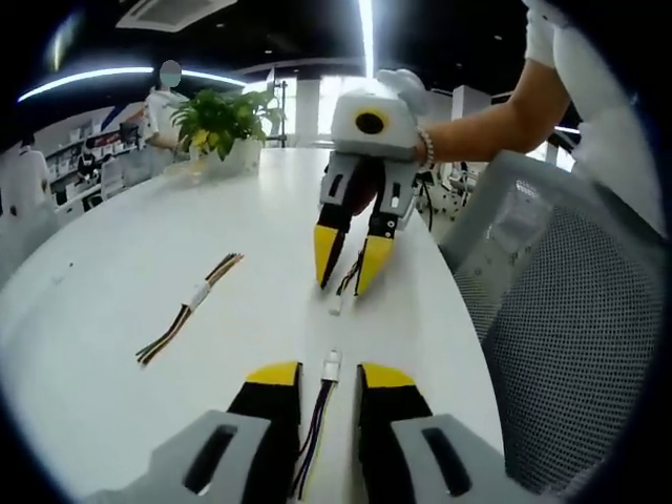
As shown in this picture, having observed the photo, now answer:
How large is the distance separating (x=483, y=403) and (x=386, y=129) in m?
0.22

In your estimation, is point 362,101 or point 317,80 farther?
point 317,80

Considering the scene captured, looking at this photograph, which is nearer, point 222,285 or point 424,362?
point 424,362

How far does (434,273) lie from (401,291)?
2.30 inches

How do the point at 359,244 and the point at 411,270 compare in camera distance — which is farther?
the point at 359,244

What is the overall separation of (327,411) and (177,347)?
118 mm

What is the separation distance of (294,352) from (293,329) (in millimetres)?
22

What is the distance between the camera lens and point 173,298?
0.556 feet

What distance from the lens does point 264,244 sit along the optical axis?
10.40 inches

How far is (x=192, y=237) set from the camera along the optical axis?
274 millimetres

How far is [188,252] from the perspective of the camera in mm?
239

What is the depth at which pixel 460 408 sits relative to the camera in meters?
0.10

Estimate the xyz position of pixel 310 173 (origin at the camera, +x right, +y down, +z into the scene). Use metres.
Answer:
(-0.075, -0.266, 0.651)

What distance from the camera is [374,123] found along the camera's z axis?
0.500 ft

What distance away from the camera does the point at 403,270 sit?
23.5cm

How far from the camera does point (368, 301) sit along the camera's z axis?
0.622 ft

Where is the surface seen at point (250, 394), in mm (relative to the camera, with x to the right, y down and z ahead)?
(-31, 50, 67)

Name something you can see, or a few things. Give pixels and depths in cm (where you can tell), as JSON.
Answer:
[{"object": "potted plant", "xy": [221, 121], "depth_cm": 49.5}, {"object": "grey mesh chair", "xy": [567, 315]}, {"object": "white table", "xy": [126, 263]}]
